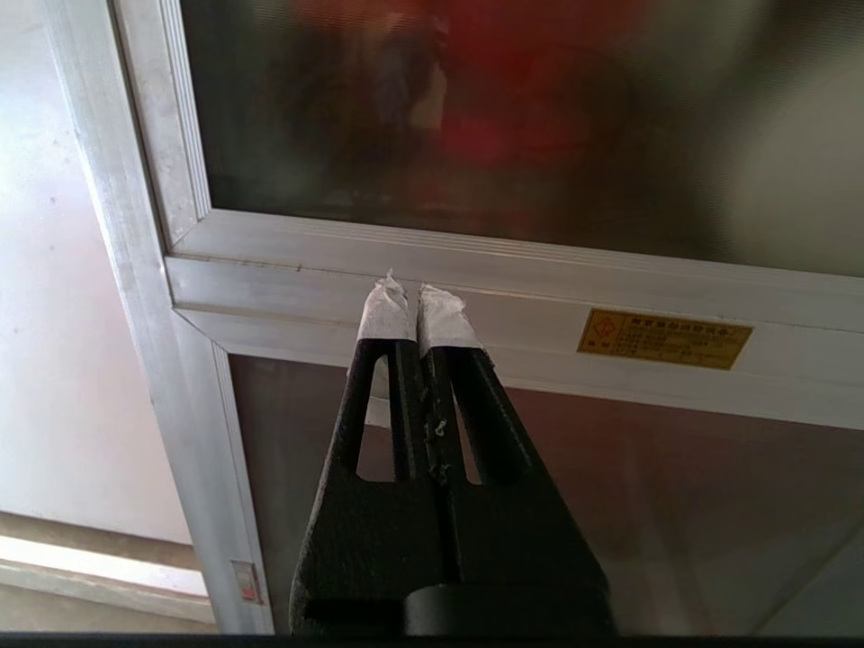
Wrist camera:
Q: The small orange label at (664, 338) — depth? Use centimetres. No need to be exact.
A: About 35 centimetres
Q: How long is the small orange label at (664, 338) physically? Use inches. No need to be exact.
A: About 4 inches
